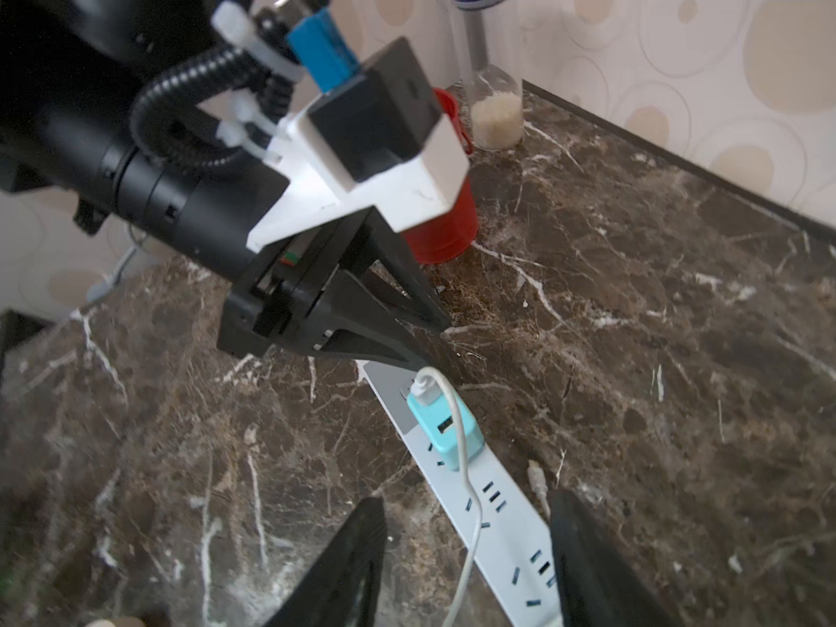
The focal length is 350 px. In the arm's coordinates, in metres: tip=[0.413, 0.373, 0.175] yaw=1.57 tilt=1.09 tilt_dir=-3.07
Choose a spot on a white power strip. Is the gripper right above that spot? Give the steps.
White power strip: at (516, 549)
Spot straight below the gripper: (500, 548)
Gap right in the image ≈ 0.009 m
Gap up in the image ≈ 0.000 m
Image right, in the arm's axes = (cos(yaw), sin(yaw)) = (cos(1.57), sin(1.57)) = (0.001, 1.000)
Image up, in the arm's axes = (-sin(yaw), cos(yaw)) = (-1.000, 0.001)
Move = gap right * image right + gap up * image up = 0.009 * (0.001, 1.000) + 0.000 * (-1.000, 0.001) = (0.000, 0.009) m
New position = tip + move = (0.413, 0.373) + (0.000, 0.009) = (0.413, 0.382) m
Distance to move = sqrt(0.000^2 + 0.009^2) = 0.009 m
Lined up (within 0.02 m)? 0.009 < 0.02, so yes
